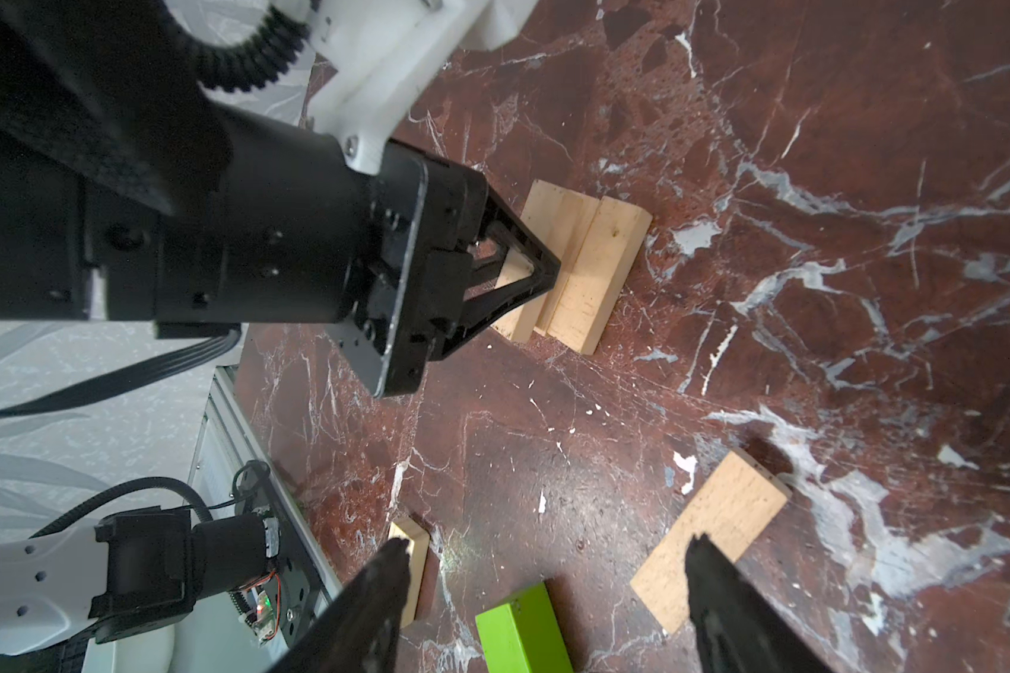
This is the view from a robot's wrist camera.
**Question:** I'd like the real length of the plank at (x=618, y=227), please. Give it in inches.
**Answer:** 2.9 inches.

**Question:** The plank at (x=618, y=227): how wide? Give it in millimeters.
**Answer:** 28 millimeters.

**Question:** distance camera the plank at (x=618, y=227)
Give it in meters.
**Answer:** 0.202 meters.

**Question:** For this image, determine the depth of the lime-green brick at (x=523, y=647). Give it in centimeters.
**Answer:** 19.7 centimeters.

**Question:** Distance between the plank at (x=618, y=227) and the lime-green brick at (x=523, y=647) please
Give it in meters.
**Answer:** 0.200 meters.

